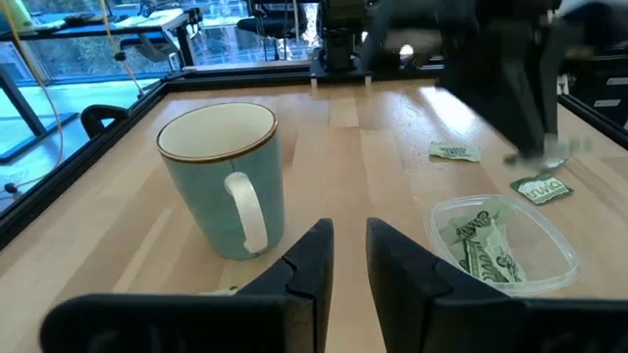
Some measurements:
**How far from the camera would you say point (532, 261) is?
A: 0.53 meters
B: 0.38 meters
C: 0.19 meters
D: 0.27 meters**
D

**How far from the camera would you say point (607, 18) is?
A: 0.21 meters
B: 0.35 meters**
A

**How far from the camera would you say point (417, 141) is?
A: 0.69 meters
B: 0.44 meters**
B

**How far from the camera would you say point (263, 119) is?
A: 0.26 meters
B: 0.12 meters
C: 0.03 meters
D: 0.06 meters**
A

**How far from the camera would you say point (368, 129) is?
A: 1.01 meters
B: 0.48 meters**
B

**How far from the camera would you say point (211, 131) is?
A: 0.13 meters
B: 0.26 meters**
B

